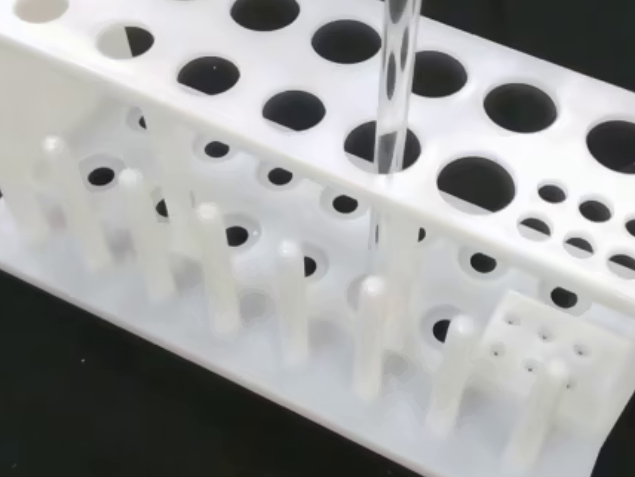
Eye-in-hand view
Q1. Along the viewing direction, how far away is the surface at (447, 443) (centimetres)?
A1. 28.8 cm.

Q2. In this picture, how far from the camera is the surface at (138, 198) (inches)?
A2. 10.7 in.

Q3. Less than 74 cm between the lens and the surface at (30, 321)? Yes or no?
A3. Yes.

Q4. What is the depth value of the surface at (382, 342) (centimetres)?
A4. 27.0 cm.

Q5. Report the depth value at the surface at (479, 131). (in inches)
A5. 9.9 in.

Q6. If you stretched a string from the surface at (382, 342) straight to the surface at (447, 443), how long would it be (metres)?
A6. 0.045 m.

